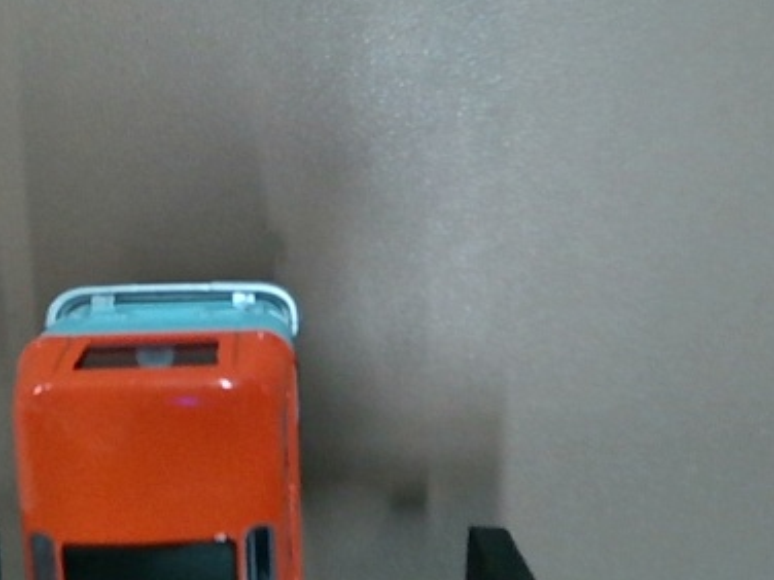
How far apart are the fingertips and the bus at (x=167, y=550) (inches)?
About 1.7in.
